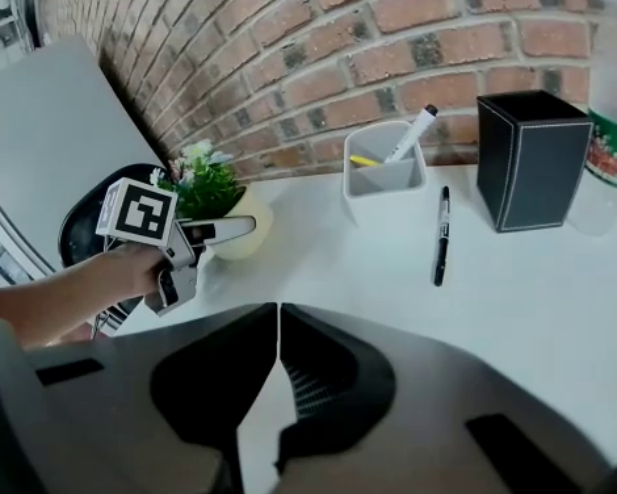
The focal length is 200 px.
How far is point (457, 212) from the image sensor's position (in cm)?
21.6

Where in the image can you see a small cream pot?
(259,222)

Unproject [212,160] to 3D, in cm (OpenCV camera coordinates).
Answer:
(-12.4, -10.9, 22.0)

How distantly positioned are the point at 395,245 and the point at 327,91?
0.834ft

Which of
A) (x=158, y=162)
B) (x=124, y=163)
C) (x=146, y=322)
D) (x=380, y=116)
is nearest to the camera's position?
(x=380, y=116)

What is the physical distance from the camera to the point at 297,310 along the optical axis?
0.340 feet

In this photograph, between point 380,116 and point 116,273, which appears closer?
point 116,273

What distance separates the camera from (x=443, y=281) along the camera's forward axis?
181mm

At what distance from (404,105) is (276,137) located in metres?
0.26

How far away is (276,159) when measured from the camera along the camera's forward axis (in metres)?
0.42

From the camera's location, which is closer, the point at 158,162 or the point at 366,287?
the point at 366,287

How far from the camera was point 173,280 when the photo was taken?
0.21 meters

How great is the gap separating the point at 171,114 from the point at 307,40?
1.579 ft

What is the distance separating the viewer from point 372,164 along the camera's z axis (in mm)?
247

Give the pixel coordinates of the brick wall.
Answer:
(386, 22)

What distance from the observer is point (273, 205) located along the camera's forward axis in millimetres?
388

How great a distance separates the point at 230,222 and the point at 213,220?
0.02 meters

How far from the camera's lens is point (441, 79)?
184mm

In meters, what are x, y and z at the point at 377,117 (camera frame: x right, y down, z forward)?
(0.115, -0.197, 0.265)
